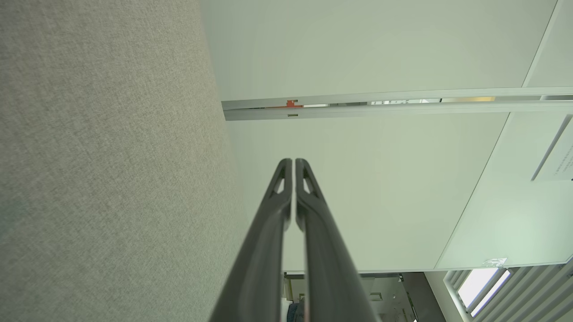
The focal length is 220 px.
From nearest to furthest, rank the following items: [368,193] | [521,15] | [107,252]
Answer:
[107,252] < [521,15] < [368,193]

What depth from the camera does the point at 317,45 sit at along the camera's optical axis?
63.5 cm

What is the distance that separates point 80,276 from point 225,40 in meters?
0.650

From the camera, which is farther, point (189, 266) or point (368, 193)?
point (368, 193)

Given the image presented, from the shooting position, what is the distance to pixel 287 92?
71.1 centimetres

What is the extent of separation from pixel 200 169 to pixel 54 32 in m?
0.199

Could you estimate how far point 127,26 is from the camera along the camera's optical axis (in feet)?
0.598

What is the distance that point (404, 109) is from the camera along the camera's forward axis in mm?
723

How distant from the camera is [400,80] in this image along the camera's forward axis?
67.5 cm

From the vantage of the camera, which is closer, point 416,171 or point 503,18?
point 503,18

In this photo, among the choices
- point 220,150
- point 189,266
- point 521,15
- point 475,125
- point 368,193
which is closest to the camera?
point 189,266

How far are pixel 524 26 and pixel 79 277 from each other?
40.93 inches

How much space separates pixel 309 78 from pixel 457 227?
966 millimetres

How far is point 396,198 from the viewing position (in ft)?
2.998

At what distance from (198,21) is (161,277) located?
13.36 inches

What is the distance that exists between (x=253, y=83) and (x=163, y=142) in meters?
0.520

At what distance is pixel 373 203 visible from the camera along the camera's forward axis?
934 millimetres

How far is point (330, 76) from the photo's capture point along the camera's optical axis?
67.9 cm

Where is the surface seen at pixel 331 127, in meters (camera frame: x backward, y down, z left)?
(-0.771, -0.086, -0.154)

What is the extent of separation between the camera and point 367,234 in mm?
1045

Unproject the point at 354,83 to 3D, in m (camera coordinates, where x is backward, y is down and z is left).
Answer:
(-0.687, -0.215, -0.209)

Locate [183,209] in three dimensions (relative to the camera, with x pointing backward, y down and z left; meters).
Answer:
(-0.255, 0.068, 0.124)

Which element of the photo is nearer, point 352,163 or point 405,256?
point 352,163
